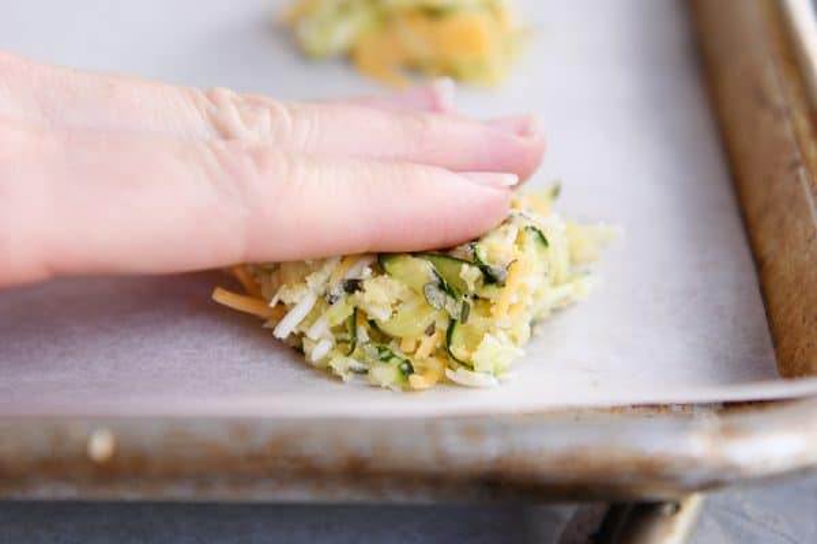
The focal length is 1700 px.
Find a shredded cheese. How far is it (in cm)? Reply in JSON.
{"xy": [247, 303], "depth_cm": 32.5}
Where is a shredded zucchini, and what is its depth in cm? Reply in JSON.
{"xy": [429, 301], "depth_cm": 31.2}
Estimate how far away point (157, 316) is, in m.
0.33
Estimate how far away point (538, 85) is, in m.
0.41
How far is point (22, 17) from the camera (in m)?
0.42
